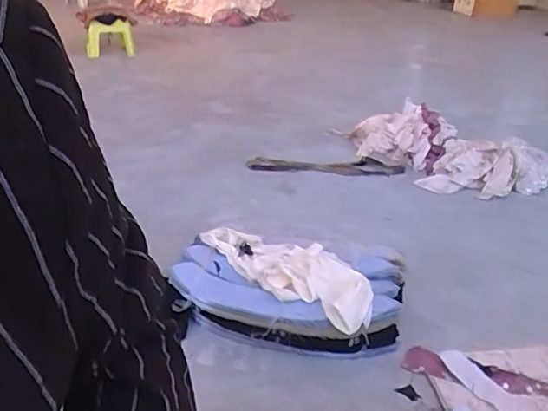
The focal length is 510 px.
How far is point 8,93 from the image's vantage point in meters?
0.180

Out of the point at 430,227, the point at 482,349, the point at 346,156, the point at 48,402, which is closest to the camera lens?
the point at 48,402

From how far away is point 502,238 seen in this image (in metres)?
1.464

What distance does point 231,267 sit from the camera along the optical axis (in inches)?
42.12

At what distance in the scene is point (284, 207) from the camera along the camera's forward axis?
1584mm

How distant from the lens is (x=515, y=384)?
3.223ft

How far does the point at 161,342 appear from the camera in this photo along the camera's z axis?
0.340 m

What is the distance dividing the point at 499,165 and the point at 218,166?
3.186ft

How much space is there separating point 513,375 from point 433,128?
1021 mm

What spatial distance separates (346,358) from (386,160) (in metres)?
1.003

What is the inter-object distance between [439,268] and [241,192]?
0.671 m

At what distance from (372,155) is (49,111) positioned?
1.759m

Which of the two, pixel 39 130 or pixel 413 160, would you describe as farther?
pixel 413 160

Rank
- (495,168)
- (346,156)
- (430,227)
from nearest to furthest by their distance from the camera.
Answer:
1. (430,227)
2. (495,168)
3. (346,156)

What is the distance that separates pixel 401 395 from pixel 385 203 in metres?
0.771

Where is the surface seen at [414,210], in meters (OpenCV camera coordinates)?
(0.442, 0.015, 1.590)

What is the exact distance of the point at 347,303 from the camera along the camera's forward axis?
940 millimetres

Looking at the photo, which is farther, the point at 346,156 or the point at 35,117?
the point at 346,156

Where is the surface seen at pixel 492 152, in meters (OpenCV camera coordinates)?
(0.742, -0.181, 1.726)

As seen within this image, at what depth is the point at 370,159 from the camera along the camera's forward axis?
1.875 metres

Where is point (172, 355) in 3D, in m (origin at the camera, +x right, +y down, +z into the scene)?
(-0.068, 0.101, 0.343)

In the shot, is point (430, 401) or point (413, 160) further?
point (413, 160)

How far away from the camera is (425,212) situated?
5.214 ft
